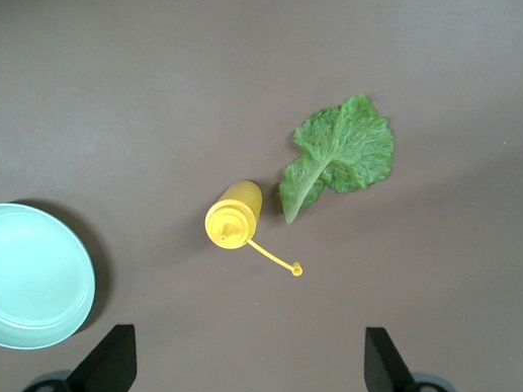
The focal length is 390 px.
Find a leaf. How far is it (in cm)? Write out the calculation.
Pixel: (345, 141)
Opposite edges: (284, 176), (389, 128)
Span in pixels = sqrt((389 - 284)^2 + (176 - 128)^2) = 115 px
Physical span ≈ 14.0 cm
Depth = focal length * physical span / span in pixels = 390 * 14.0 / 115 = 47.5 cm
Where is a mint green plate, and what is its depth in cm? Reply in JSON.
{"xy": [24, 278], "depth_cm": 51.5}
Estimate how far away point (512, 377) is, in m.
0.550
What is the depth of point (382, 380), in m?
0.121
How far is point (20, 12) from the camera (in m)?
0.459
